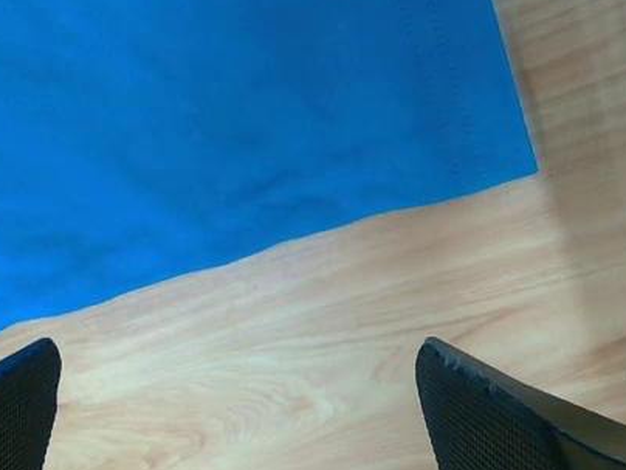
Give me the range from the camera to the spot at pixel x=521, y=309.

About 7.9 inches from the camera.

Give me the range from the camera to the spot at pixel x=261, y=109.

About 7.1 inches from the camera.

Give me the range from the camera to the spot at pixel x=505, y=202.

About 7.4 inches from the camera.

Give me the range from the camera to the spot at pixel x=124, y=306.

About 8.5 inches from the camera.

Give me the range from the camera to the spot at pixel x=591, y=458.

About 3.2 inches from the camera.

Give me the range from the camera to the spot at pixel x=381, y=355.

About 8.4 inches from the camera.

